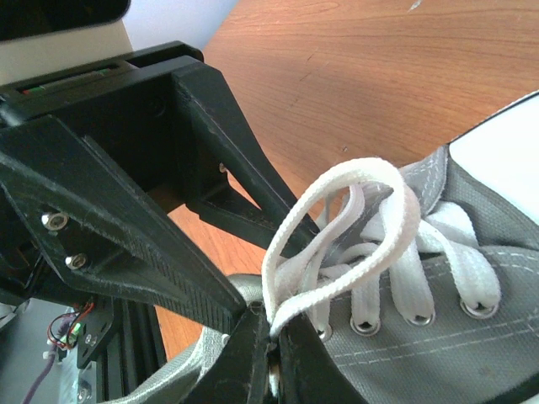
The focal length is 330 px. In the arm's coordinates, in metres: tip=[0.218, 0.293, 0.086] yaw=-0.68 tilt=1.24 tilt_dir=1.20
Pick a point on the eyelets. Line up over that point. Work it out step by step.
Eyelets: at (421, 318)
Where the gripper would land: (273, 318)
Error right in the picture ≈ 0.028 m
Error up in the picture ≈ 0.005 m
Picture right, in the arm's axes = (cos(yaw), sin(yaw)) = (cos(-0.68), sin(-0.68)) = (0.778, -0.629)
Picture up, in the arm's axes = (-sin(yaw), cos(yaw)) = (0.629, 0.778)
Move = error right * picture right + error up * picture up = 0.028 * (0.778, -0.629) + 0.005 * (0.629, 0.778) = (0.025, -0.014) m
Target = tip + move = (0.218, 0.293) + (0.025, -0.014) = (0.243, 0.279) m
Distance to move = sqrt(0.025^2 + (-0.014)^2) = 0.029 m
Already lined up (within 0.02 m)? 0.029 >= 0.02, so no
